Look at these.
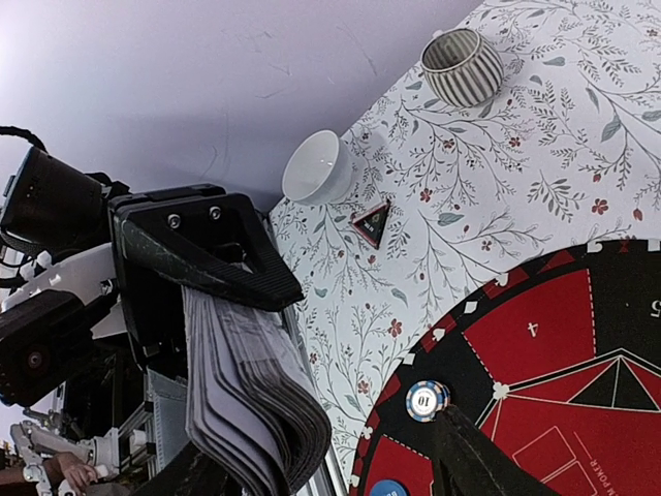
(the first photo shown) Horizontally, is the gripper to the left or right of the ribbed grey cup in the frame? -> left
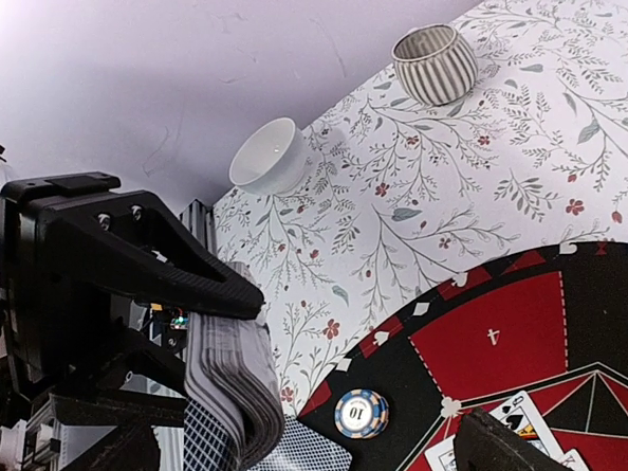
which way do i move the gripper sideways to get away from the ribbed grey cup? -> left
